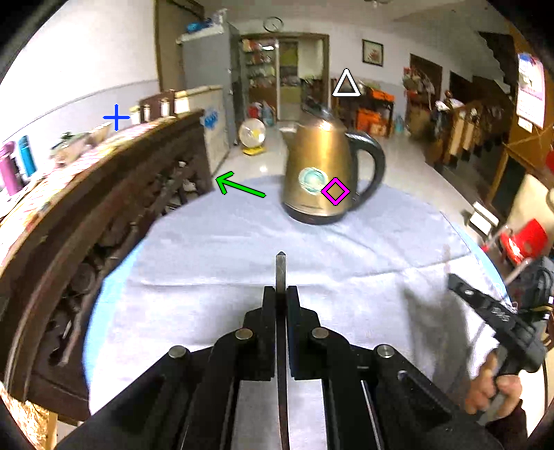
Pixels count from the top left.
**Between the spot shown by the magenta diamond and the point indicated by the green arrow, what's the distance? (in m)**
1.74 m.

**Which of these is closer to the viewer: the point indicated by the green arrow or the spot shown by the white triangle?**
The point indicated by the green arrow.

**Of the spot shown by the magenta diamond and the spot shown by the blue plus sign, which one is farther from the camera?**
The spot shown by the blue plus sign.

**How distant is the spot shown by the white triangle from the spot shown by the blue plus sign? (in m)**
3.87 m.

